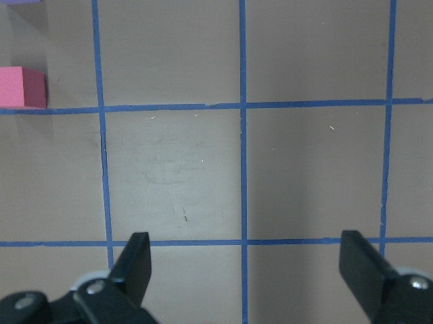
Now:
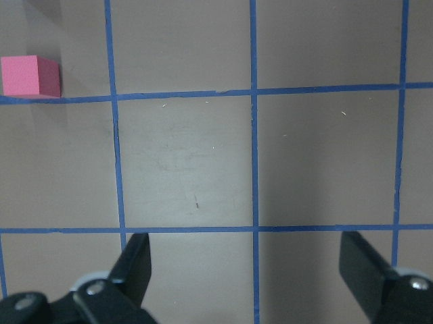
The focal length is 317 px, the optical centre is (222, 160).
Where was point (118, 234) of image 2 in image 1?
[105, 248]
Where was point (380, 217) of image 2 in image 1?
[367, 230]
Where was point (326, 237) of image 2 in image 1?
[314, 250]
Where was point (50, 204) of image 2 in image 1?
[34, 217]
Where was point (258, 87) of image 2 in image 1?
[247, 101]
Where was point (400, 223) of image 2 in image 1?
[386, 236]
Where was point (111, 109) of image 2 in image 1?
[99, 120]
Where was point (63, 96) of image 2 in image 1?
[48, 107]
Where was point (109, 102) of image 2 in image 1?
[97, 114]
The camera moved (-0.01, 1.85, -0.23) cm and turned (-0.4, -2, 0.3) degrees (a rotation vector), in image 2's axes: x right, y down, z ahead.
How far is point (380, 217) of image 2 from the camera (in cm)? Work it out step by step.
Same point in image 1: (367, 230)
Lens distortion: small
Corrected for the turn = (367, 230) rotated by (0.4, 2, -0.3) degrees = (381, 228)
Disparity in y = 228 - 217 = 11 px
Pixels from centre = 228 - 160 = 68 px
Depth = (focal length · move down - pixels from centre · move ahead) / disparity = (317 · 1.85 - 68 · (-0.23)) / 11 = (586.45 - (-15.64)) / 11 = 602.09 / 11 = 54.7 cm
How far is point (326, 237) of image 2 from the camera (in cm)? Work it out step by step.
Same point in image 1: (314, 250)
Lens distortion: small
Corrected for the turn = (314, 250) rotated by (0.4, 2, -0.3) degrees = (326, 248)
Disparity in y = 248 - 237 = 11 px
Pixels from centre = 248 - 160 = 88 px
Depth = (focal length · move down - pixels from centre · move ahead) / disparity = (317 · 1.85 - 88 · (-0.23)) / 11 = (586.45 - (-20.24)) / 11 = 606.69 / 11 = 55.2 cm
